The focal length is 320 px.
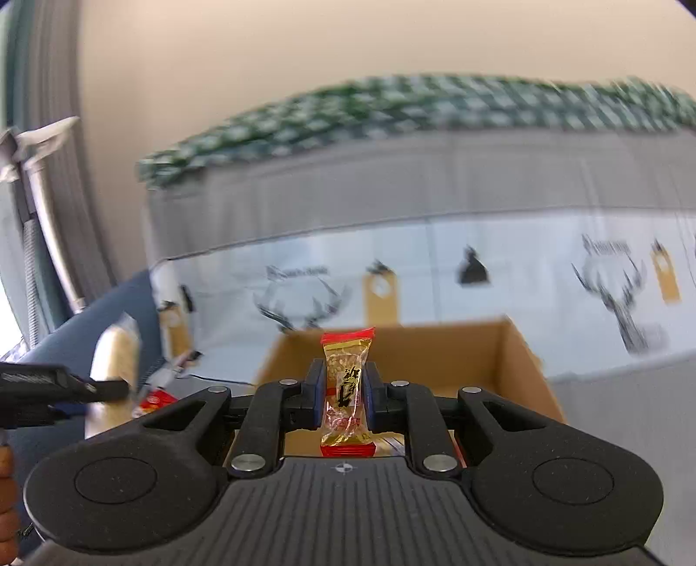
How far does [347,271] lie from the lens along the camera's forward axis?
1.937 ft

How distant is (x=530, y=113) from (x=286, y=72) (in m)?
0.560

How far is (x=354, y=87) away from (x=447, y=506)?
0.779 meters

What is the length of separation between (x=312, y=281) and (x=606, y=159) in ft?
2.164

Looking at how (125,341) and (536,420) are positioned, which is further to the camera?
(125,341)

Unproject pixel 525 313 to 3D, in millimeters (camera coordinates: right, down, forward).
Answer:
(308, 36, 495)

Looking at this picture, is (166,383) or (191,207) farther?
(191,207)

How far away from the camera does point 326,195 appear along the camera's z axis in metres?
0.583

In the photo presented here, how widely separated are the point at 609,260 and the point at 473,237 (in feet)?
0.935

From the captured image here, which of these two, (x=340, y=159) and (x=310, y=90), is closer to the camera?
(x=340, y=159)

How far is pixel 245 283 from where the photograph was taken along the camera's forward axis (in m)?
0.636

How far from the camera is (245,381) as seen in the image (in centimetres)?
52.2

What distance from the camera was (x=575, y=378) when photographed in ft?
1.290

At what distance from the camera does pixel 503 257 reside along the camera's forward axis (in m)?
0.520

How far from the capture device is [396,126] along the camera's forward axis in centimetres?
53.3

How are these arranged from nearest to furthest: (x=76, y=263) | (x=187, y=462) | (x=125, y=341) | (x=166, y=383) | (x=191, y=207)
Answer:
1. (x=187, y=462)
2. (x=125, y=341)
3. (x=166, y=383)
4. (x=191, y=207)
5. (x=76, y=263)

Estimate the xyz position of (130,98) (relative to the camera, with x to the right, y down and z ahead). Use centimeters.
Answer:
(-65.4, -59.2, 70.1)

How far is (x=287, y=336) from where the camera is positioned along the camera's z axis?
0.396m

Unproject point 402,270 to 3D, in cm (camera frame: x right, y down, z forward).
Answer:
(10.2, -3.9, 56.9)

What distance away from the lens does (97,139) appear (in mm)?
759

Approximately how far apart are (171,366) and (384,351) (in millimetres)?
436

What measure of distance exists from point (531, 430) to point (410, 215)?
52.9 centimetres

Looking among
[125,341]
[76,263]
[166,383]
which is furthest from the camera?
[76,263]
